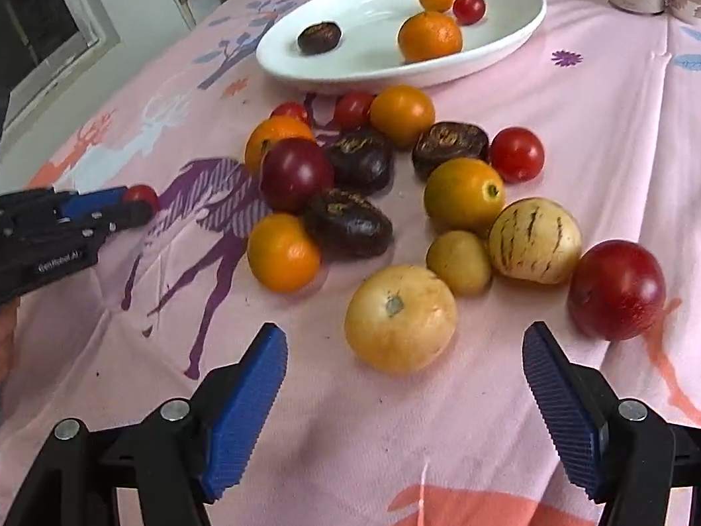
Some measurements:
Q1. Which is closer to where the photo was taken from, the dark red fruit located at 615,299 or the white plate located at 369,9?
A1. dark red fruit

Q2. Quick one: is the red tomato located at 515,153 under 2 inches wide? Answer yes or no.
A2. yes

